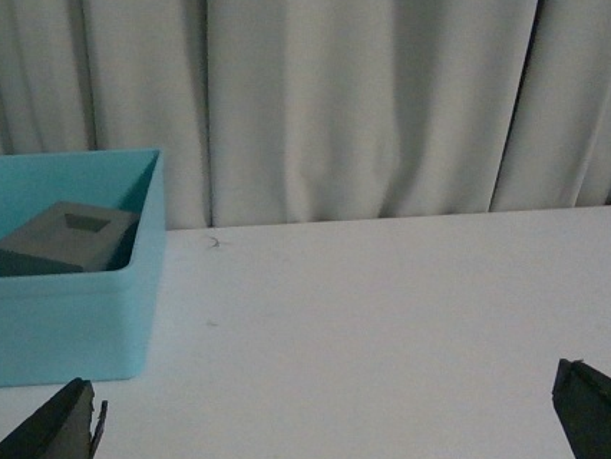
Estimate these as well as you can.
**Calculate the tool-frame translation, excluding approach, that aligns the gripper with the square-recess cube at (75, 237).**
It's 15.7 cm to the left and 15.2 cm down in the gripper's frame.

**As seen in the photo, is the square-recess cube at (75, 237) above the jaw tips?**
Yes.

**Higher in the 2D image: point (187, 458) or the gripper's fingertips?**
In the 2D image, the gripper's fingertips appear higher than point (187, 458).

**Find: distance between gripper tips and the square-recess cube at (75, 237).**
Looks like 40.1 cm.

